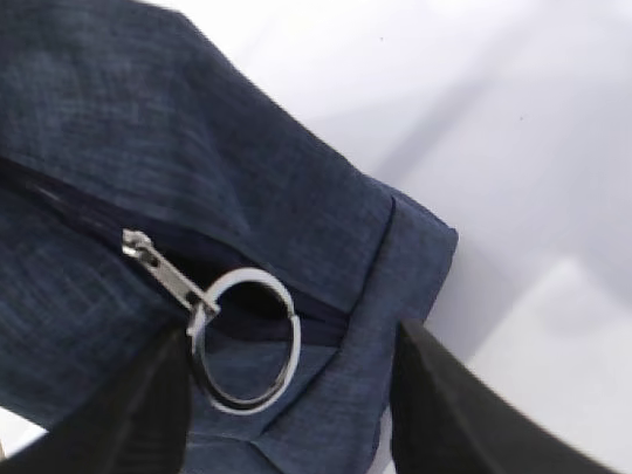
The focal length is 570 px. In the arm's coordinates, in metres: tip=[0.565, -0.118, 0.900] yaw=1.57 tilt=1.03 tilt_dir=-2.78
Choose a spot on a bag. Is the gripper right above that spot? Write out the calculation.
Bag: at (81, 118)
Spot straight below the gripper: (453, 451)
Gap right in the image ≈ -0.023 m
Gap up in the image ≈ 0.043 m
Image right, in the arm's axes = (cos(yaw), sin(yaw)) = (cos(1.57), sin(1.57)) = (0.001, 1.000)
Image up, in the arm's axes = (-sin(yaw), cos(yaw)) = (-1.000, 0.001)
Move = gap right × image right + gap up × image up = -0.023 × (0.001, 1.000) + 0.043 × (-1.000, 0.001) = (-0.043, -0.023) m
Goal = tip + move = (0.565, -0.118) + (-0.043, -0.023) = (0.522, -0.141) m
Distance to move = √((-0.043)² + (-0.023)²) = 0.049 m
Lined up (within 0.02 m)? 0.049 ≥ 0.02, so no
